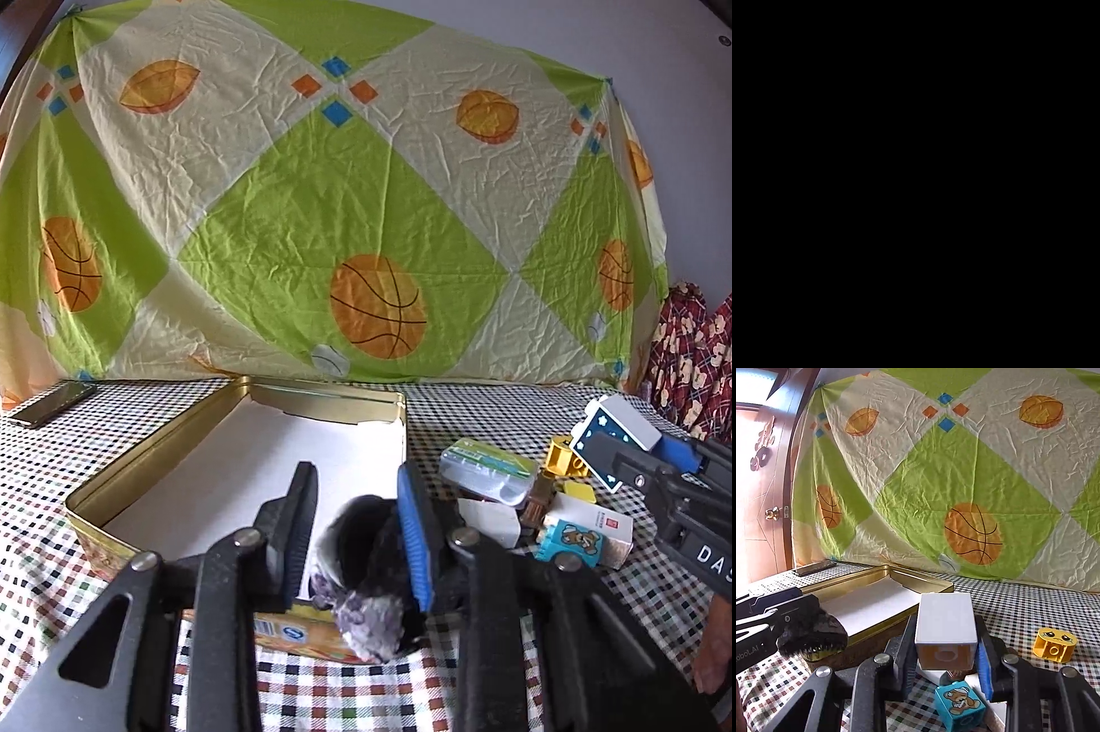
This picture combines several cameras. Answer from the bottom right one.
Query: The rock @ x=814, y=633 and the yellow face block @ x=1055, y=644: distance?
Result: The distance is about 0.28 metres.
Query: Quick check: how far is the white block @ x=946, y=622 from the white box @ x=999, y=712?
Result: Estimated: 0.11 metres.
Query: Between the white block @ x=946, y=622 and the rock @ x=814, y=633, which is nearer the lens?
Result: The white block is in front.
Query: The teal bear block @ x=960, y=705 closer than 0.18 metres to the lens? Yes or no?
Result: yes
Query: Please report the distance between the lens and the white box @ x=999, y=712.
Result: Maybe 0.11 metres.
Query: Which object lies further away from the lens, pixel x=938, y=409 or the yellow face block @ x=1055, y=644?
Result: Pixel x=938, y=409 is further away.
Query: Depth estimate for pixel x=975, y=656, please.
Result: About 0.09 metres.
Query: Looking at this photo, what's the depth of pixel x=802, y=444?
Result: I'd say 0.65 metres.
